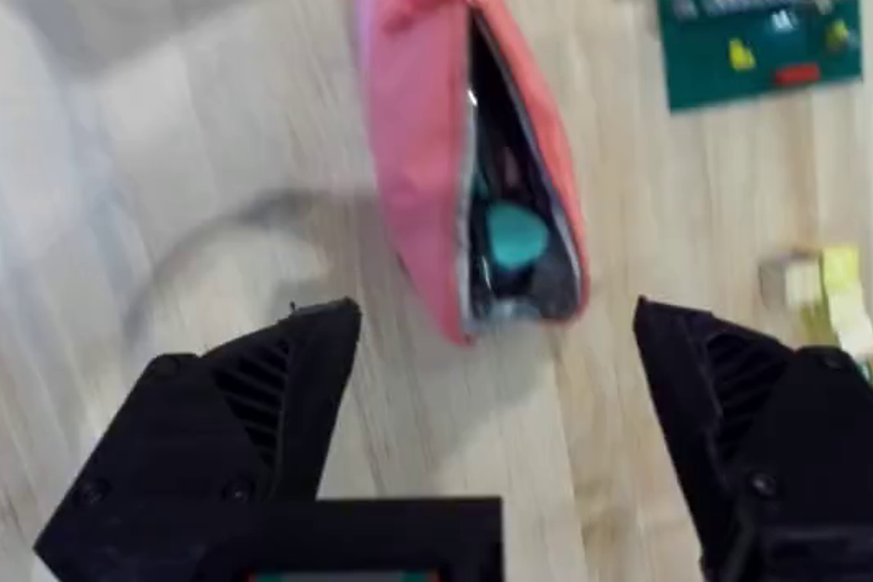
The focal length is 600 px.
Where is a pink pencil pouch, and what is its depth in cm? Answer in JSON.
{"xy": [503, 162], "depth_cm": 36.0}
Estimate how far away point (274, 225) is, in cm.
36.0
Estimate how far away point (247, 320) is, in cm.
36.5
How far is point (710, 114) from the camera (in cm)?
42.1
